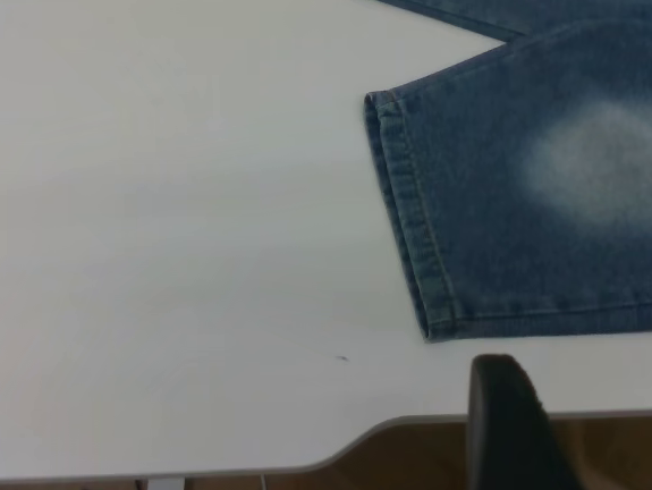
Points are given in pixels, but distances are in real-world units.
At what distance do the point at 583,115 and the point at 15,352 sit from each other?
1.294 ft

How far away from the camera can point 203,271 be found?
433 mm

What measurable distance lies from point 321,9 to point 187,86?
11.7 cm

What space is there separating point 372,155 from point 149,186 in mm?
150

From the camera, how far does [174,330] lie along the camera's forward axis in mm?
417

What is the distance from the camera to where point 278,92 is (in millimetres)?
495

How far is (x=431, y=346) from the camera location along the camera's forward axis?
412mm

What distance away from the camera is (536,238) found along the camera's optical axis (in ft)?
1.443

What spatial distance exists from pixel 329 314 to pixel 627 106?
254 mm

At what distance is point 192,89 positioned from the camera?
1.636 feet

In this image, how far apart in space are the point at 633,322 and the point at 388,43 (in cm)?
25.6

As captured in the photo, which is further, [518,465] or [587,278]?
[587,278]

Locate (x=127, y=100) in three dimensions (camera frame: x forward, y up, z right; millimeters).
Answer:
(495, 102, -140)

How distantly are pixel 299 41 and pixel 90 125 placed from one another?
0.161 metres

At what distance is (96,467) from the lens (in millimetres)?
387

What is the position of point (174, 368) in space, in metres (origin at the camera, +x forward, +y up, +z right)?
(0.407, -0.072, -0.088)

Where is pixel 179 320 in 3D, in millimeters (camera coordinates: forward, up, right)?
(420, -45, -88)

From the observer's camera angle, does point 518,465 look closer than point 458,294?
Yes

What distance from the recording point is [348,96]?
19.38 inches

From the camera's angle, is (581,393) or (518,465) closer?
(518,465)

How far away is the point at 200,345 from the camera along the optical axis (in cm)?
41.3
